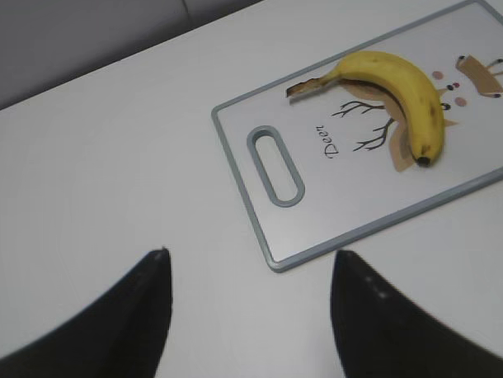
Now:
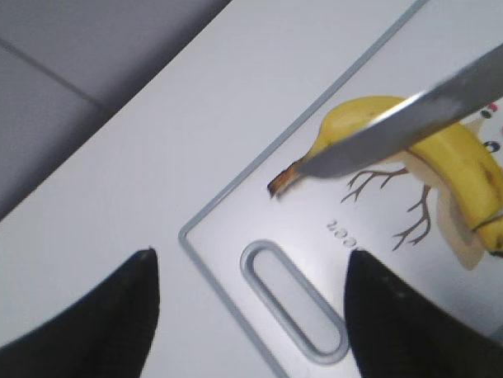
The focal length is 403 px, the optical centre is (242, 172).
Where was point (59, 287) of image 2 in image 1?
[114, 123]
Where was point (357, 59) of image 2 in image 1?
[378, 34]
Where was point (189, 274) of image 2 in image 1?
[209, 136]
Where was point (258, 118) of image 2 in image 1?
[296, 54]
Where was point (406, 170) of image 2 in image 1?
[383, 107]
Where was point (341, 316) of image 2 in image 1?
[304, 184]
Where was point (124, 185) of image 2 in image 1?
[185, 72]
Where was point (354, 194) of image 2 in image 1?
[342, 113]
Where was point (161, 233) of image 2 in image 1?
[200, 107]
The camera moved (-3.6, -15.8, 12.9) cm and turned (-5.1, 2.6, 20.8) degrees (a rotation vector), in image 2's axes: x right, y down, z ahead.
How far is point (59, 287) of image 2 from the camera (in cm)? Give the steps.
Match in image 1: (114, 123)
Lens distortion: small
Without the rotation = (114, 123) rotated by (5.1, -2.6, -20.8) degrees = (77, 139)
Parallax in y = 139 - 287 = -148 px
Pixels from centre = 139 - 172 = -33 px
Depth = (focal length × move down - pixels from centre × move ahead) / parallax = (403 × (-15.8) - (-33) × 12.9) / (-148) = (-6367.4 - (-425.7)) / (-148) = -5941.7 / (-148) = 40.1 cm
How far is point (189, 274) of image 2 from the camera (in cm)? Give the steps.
Match in image 1: (209, 136)
Lens distortion: small
Without the rotation = (209, 136) rotated by (5.1, -2.6, -20.8) degrees = (173, 118)
Parallax in y = 118 - 274 = -156 px
Pixels from centre = 118 - 172 = -54 px
Depth = (focal length × move down - pixels from centre × move ahead) / parallax = (403 × (-15.8) - (-54) × 12.9) / (-156) = (-6367.4 - (-696.6)) / (-156) = -5670.8 / (-156) = 36.4 cm
